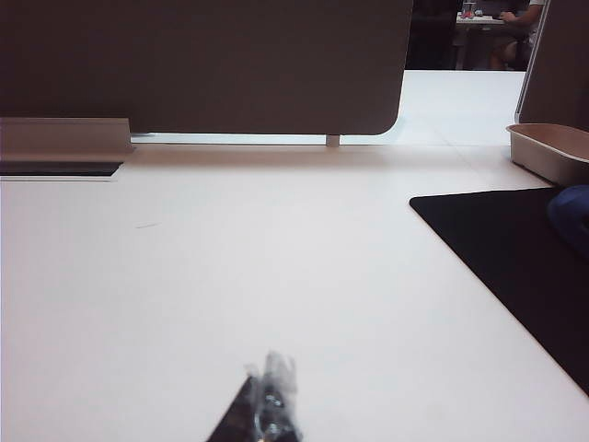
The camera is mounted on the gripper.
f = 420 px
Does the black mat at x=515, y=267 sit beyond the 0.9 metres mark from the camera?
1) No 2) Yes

1

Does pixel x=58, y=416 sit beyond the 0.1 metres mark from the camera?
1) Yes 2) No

1

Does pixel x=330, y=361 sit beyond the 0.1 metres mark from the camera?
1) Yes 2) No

1

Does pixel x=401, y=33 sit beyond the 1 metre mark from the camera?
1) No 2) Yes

1

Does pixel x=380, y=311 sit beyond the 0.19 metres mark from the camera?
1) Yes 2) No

1

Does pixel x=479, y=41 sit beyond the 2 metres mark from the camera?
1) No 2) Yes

2

